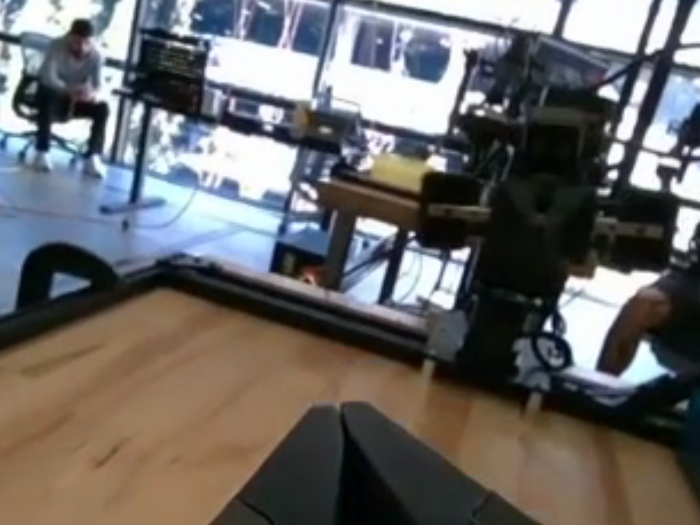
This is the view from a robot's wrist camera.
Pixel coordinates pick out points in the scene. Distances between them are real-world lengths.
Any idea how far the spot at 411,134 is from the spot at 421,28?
651 mm.
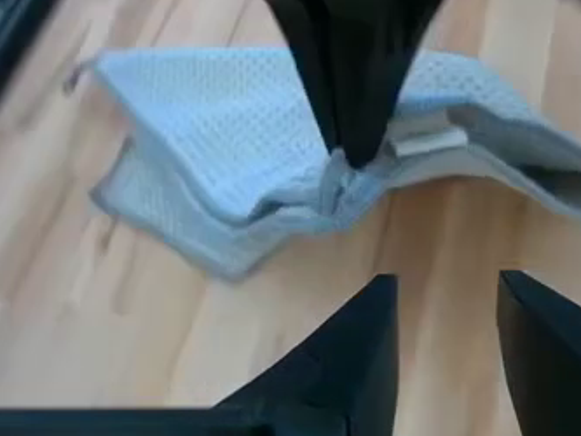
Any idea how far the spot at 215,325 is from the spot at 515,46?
254 mm.
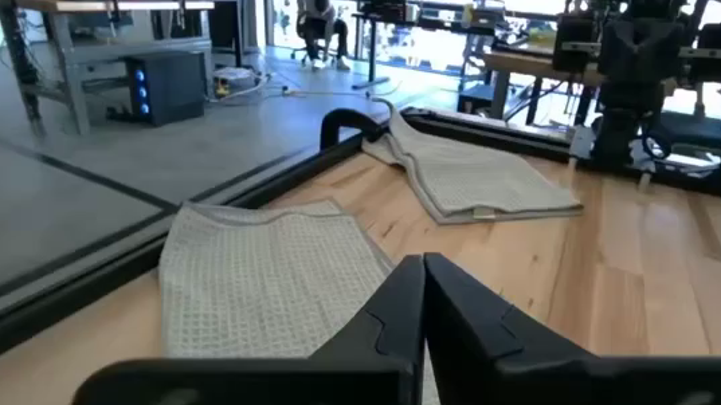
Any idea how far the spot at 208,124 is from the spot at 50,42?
1113 mm.
